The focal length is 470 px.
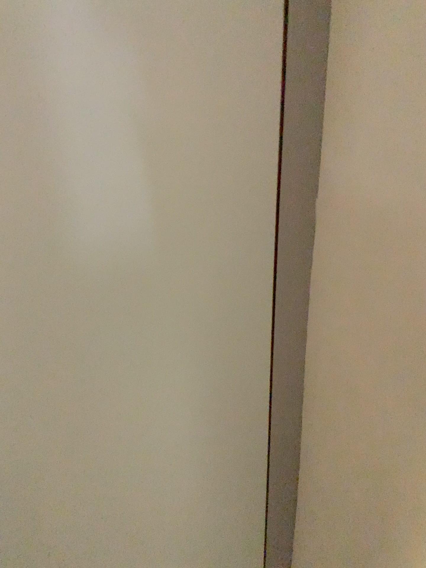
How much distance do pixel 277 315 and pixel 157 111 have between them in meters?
0.29

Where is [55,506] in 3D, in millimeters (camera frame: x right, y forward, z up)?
(-216, 651, -314)

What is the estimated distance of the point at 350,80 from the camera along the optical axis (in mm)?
448

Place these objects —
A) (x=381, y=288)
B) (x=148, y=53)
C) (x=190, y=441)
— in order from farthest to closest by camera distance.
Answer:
(x=190, y=441), (x=148, y=53), (x=381, y=288)

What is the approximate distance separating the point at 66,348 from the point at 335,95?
41cm

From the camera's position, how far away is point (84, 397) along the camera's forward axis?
591 mm

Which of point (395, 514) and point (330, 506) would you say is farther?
point (330, 506)

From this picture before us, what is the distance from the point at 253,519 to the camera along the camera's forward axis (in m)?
0.77

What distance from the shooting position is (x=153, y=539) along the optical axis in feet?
2.39

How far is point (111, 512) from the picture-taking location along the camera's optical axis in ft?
2.23

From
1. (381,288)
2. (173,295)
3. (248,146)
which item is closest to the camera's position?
(381,288)

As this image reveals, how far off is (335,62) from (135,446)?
0.53 meters

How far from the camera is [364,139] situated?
434 mm

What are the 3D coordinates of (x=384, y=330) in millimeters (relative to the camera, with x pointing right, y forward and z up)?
(155, 426, -48)

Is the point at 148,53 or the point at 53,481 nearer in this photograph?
the point at 148,53

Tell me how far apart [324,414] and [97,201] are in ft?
1.23

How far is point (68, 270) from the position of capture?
1.71 feet

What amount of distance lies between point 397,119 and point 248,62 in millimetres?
177

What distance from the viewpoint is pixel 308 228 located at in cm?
57

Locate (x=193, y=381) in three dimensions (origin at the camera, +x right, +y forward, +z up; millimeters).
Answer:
(-25, 625, -137)

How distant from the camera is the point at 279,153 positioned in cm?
52

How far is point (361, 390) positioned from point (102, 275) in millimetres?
305

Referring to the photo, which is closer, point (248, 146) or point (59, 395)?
point (248, 146)
